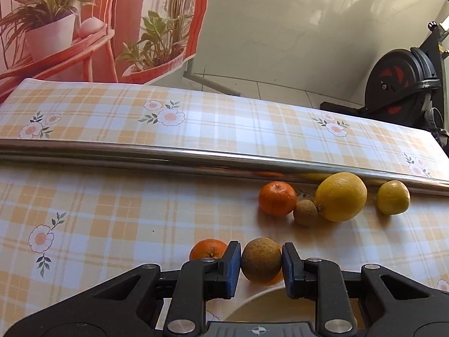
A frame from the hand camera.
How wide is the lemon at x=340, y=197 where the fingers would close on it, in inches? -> 2.4 inches
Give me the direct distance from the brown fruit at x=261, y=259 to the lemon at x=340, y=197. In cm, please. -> 16.8 centimetres
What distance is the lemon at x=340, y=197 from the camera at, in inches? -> 10.9 inches
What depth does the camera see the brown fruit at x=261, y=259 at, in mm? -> 134 millimetres
